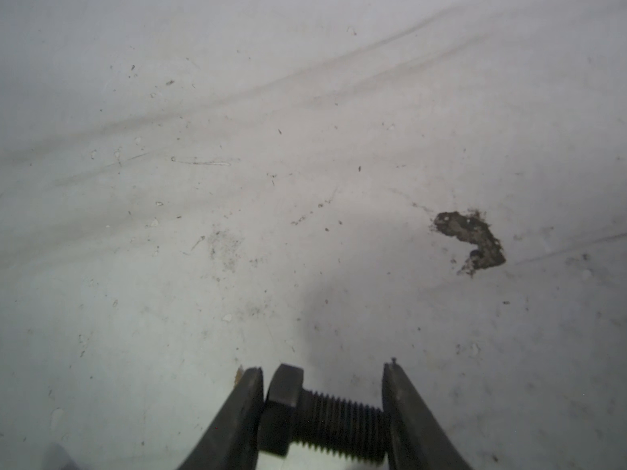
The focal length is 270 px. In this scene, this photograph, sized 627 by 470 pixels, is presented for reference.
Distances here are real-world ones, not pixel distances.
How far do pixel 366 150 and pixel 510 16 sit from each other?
0.100 metres

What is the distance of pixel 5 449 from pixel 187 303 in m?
0.122

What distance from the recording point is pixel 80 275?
162mm

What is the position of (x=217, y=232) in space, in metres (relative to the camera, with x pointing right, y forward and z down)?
(-0.052, 0.148, -0.002)

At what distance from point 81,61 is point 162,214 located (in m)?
0.143

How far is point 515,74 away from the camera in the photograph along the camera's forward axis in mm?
129

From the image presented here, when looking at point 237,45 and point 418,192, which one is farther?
point 237,45

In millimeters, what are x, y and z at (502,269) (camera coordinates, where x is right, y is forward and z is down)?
(82, 116, 14)

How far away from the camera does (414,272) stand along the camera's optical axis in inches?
4.85

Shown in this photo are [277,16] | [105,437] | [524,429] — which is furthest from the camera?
[277,16]

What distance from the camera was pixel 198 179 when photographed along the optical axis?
15.7 centimetres

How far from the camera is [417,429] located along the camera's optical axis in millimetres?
67

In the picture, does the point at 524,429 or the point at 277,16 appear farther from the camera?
the point at 277,16

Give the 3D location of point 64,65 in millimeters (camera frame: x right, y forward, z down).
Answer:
(-185, 201, -118)

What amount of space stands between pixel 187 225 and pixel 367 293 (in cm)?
10.3

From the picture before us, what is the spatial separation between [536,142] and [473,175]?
32 millimetres

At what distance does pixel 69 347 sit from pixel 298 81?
189 mm

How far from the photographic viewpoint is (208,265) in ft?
0.478

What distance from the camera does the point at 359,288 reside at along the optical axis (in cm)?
12.7

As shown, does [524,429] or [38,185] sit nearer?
[524,429]

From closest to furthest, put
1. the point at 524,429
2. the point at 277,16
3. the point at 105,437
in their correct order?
the point at 524,429 < the point at 105,437 < the point at 277,16

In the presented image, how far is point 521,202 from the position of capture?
0.119 m

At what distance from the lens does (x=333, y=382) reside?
0.402ft
